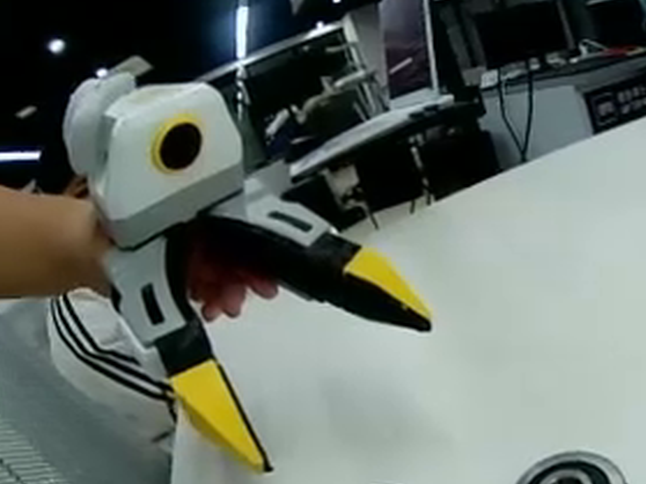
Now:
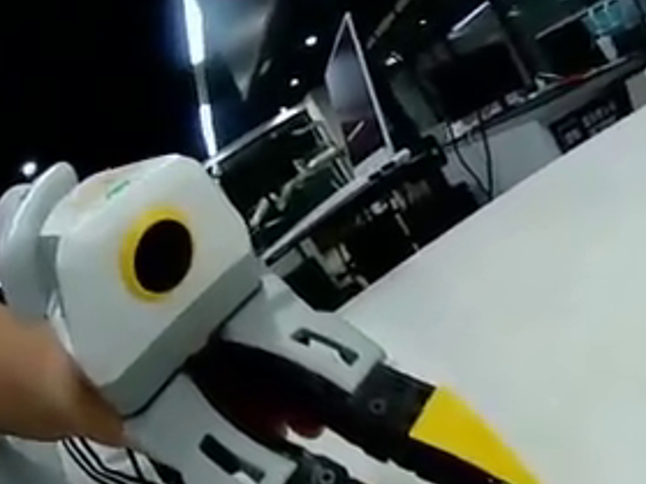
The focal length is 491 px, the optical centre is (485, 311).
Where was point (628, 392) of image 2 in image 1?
[643, 385]
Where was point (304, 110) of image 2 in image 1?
[340, 28]
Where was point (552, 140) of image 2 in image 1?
[585, 108]
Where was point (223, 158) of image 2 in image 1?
[250, 62]
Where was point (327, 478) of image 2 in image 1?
moved
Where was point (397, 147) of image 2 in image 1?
[442, 90]
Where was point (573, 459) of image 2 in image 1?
[585, 437]
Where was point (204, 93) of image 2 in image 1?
out of view
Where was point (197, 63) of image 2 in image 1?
out of view
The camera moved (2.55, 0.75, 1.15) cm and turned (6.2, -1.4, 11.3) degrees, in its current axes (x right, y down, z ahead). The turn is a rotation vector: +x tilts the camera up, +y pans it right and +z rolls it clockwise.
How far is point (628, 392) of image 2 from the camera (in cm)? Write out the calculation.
Match in image 1: (643, 385)
Lens distortion: too large to triangulate
Depth by eye: about 20.0 cm
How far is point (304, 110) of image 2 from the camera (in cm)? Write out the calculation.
Match in image 1: (340, 28)
Lens distortion: too large to triangulate
Depth by eye: about 445.2 cm
